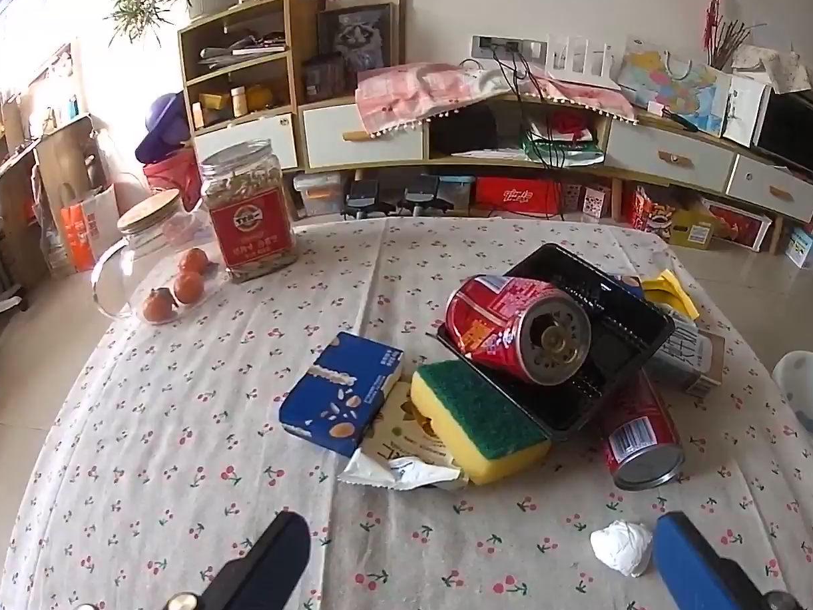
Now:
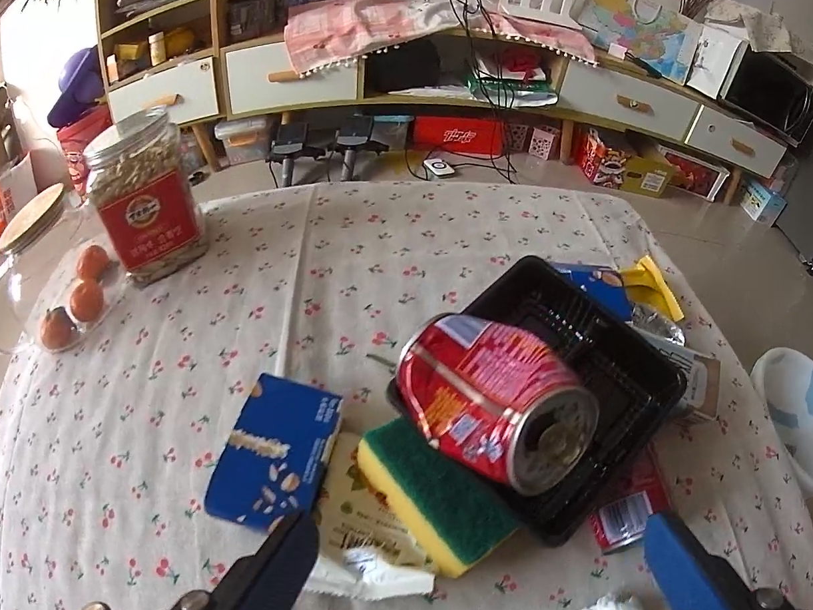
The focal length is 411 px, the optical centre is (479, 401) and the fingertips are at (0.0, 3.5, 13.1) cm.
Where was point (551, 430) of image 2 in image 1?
[551, 331]
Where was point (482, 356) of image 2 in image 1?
[507, 298]
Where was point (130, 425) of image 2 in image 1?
[219, 374]
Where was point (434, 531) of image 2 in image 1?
[463, 432]
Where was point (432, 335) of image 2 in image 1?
[471, 286]
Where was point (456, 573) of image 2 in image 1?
[481, 476]
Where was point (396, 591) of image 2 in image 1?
[427, 481]
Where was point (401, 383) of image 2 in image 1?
[447, 320]
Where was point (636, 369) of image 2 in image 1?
[637, 325]
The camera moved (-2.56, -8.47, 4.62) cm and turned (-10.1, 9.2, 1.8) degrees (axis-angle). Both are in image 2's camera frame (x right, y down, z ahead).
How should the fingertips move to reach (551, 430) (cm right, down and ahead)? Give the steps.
In image 1: (551, 331)
Lens distortion: small
With the camera's turn undone = (551, 331) rotated by (10.1, -9.2, -1.8) degrees = (482, 254)
Disparity in y = 254 - 430 = -176 px
Pixels from centre = 254 - 401 = -147 px
Depth = (focal length × move down - pixels from centre × move ahead) / disparity = (411 × (-8.47) - (-147) × 4.62) / (-176) = (-3481.17 - (-679.14)) / (-176) = -2802.03 / (-176) = 15.9 cm
Right of the camera = (x - centre x) × depth / focal length = (551 - 479) × 15.9 / 411 = 2.8 cm
Down from the camera = (y - centre y) × depth / focal length = (430 - 401) × 15.9 / 411 = 1.1 cm
Offset = (right, down, depth) - fingertips = (2.8, 1.1, 15.9) - (0.0, 3.5, 13.1) = (2.8, -2.4, 2.8) cm
If I closed now, would that point be between the fingertips? no
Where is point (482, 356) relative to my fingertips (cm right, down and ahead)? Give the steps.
In image 1: (507, 298)
Lens distortion: small
With the camera's turn undone = (507, 298) rotated by (10.1, -9.2, -1.8) degrees = (436, 216)
Disparity in y = 216 - 356 = -140 px
Pixels from centre = 216 - 401 = -185 px
Depth = (focal length × move down - pixels from centre × move ahead) / disparity = (411 × (-8.47) - (-185) × 4.62) / (-140) = (-3481.17 - (-854.7)) / (-140) = -2626.47 / (-140) = 18.8 cm
Right of the camera = (x - centre x) × depth / focal length = (482 - 479) × 18.8 / 411 = 0.1 cm
Down from the camera = (y - centre y) × depth / focal length = (356 - 401) × 18.8 / 411 = -2.1 cm
Offset = (right, down, depth) - fingertips = (0.1, -2.1, 18.8) - (0.0, 3.5, 13.1) = (0.1, -5.6, 5.7) cm
If I closed now, would that point be between the fingertips? no
